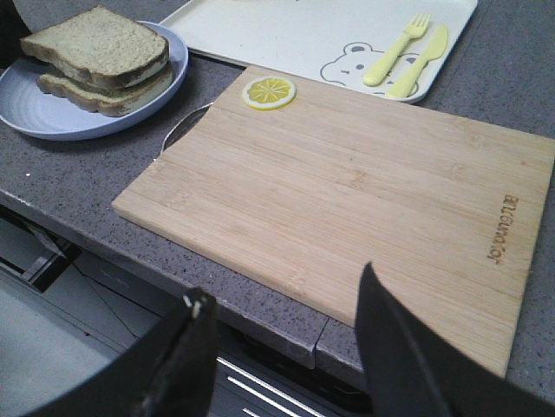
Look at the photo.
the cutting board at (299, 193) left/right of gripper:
Right
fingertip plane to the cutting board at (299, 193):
25.2cm
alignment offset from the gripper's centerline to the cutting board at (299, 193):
Right by 1.7cm; down by 5.5cm
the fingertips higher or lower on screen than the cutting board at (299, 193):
Lower
